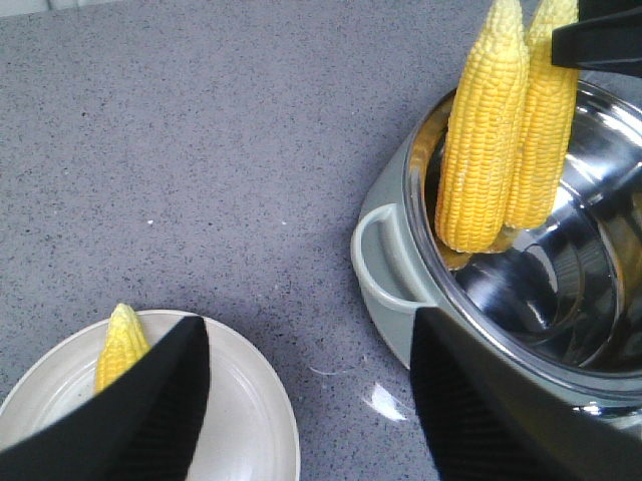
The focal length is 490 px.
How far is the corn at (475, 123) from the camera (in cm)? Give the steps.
Physical size ≈ 4.4 cm
Edges: (450, 119), (518, 130)
Size in the image = √((518 − 450)² + (130 − 119)²) = 69 px
Distance = focal length × physical size ÷ size in the image = 490 × 4.4 ÷ 69 = 31.2 cm
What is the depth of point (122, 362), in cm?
31.7
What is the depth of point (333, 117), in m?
0.499
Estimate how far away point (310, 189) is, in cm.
45.7
